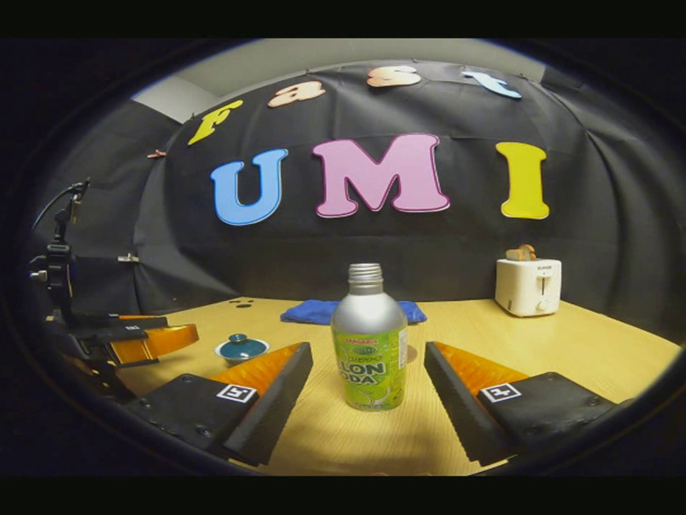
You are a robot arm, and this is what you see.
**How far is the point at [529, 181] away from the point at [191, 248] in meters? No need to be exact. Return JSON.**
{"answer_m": 1.11}

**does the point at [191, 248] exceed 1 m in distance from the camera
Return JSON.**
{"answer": false}

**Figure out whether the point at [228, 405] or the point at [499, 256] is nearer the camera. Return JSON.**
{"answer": "point at [228, 405]"}

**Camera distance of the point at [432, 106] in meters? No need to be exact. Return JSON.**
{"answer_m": 0.50}

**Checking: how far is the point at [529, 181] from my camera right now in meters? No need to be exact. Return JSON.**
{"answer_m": 0.45}

